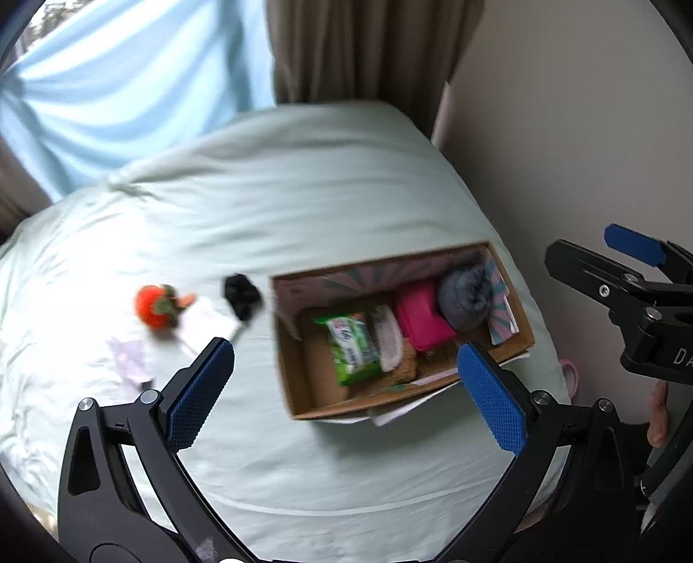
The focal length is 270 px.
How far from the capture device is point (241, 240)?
18.15 inches

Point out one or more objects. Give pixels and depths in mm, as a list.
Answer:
- bed [303, 208]: 497 mm
- orange plush fruit [158, 305]: 345 mm
- pale patterned scrap [130, 360]: 336 mm

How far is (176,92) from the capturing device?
2.029 ft

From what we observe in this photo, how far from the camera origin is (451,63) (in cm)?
57.0

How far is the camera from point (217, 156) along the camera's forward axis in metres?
0.540

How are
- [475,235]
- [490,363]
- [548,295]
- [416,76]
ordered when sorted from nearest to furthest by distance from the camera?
[490,363], [475,235], [548,295], [416,76]

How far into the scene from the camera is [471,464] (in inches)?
11.22

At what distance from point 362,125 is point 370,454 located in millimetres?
677

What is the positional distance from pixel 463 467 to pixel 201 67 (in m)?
1.185

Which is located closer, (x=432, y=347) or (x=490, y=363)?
(x=490, y=363)

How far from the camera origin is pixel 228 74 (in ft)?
2.146

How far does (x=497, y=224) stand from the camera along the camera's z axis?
0.674 metres

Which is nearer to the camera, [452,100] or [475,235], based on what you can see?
[475,235]

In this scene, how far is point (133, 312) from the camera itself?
379 millimetres

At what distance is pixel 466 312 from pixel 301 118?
1.854 ft

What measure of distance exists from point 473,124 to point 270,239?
2.127 ft

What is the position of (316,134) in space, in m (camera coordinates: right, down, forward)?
(-0.072, -0.318, 0.577)

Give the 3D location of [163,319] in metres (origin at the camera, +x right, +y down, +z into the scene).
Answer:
(-0.297, 0.083, 0.356)
